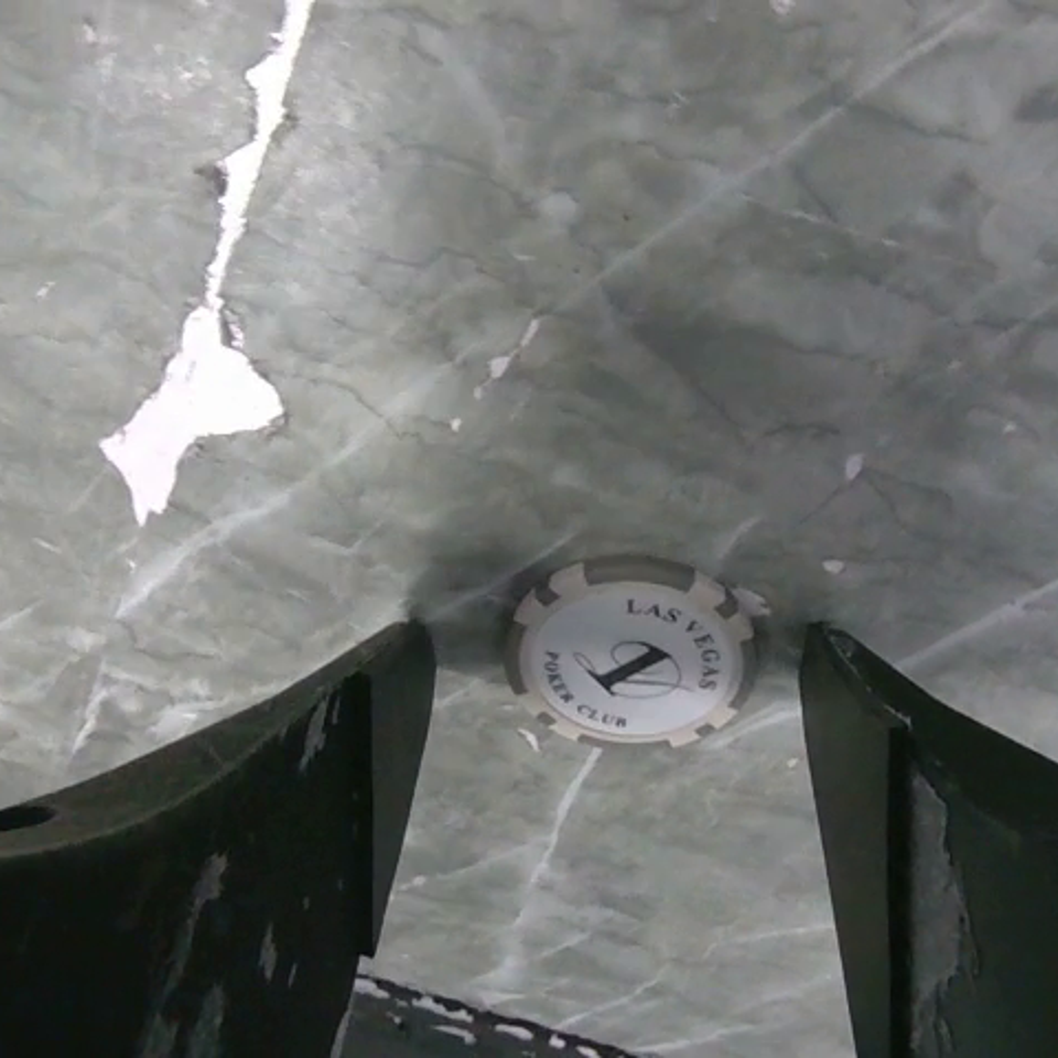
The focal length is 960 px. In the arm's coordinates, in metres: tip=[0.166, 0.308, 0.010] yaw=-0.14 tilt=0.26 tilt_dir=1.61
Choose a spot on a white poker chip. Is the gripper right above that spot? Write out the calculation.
White poker chip: at (633, 633)
Spot straight below the gripper: (617, 644)
Error right in the picture ≈ 0.003 m
Error up in the picture ≈ 0.002 m
Picture right, in the arm's axes = (cos(yaw), sin(yaw)) = (cos(-0.14), sin(-0.14)) = (0.990, -0.140)
Picture up, in the arm's axes = (-sin(yaw), cos(yaw)) = (0.140, 0.990)
Move = error right × picture right + error up × picture up = 0.003 × (0.990, -0.140) + 0.002 × (0.140, 0.990) = (0.003, 0.002) m
Target = tip + move = (0.166, 0.308) + (0.003, 0.002) = (0.169, 0.310) m
Distance to move = √(0.003² + 0.002²) = 0.004 m
Lined up (within 0.02 m)? 0.004 < 0.02, so yes
